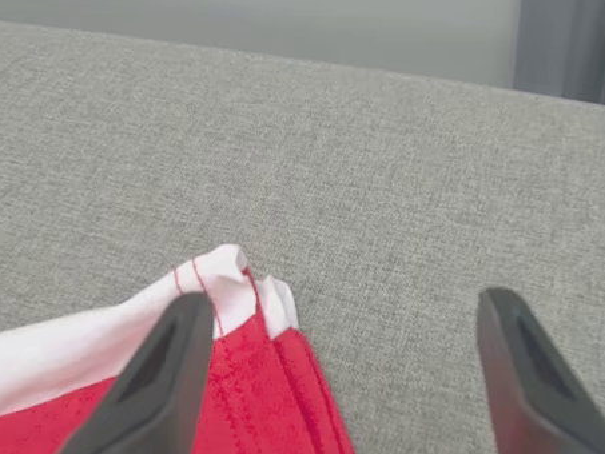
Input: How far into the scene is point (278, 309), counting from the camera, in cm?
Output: 17.5
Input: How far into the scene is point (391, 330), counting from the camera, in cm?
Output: 17.7
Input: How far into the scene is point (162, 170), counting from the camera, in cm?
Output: 23.0
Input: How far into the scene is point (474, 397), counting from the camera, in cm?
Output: 16.3
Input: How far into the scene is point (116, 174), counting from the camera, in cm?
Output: 23.2
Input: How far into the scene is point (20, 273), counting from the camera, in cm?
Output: 21.3
